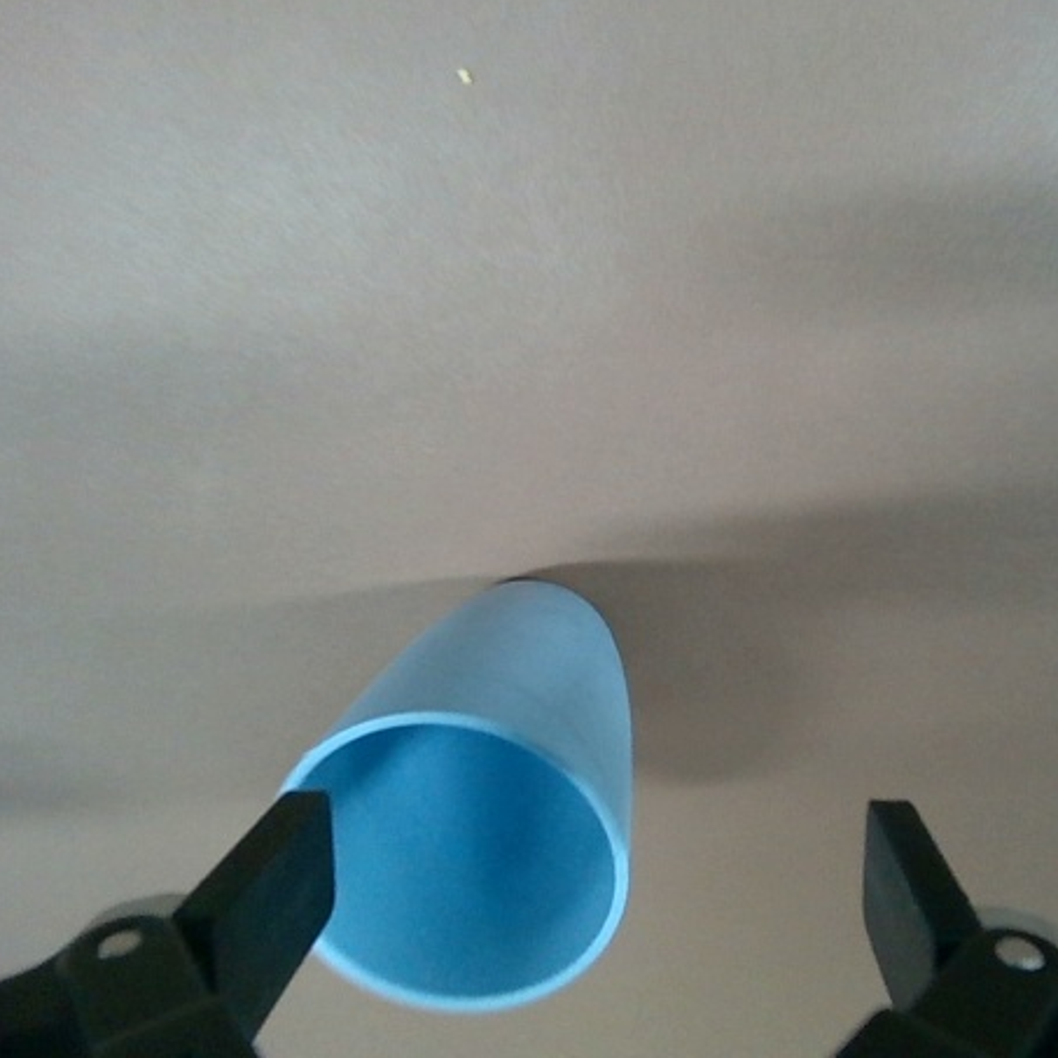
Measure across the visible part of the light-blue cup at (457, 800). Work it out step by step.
True size: about 9.7 cm
Endpoints: (457, 610), (457, 1010)
Size in pixels = 1010 - 610 = 400 px
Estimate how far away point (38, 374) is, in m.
0.28
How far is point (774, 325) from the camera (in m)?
0.26
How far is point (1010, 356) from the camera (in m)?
0.26
